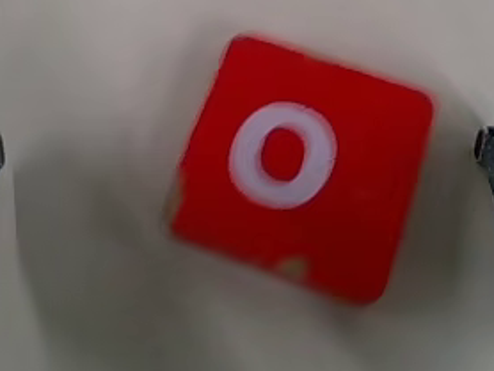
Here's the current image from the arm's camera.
[INFO] true width of the red block: 3.2 cm.
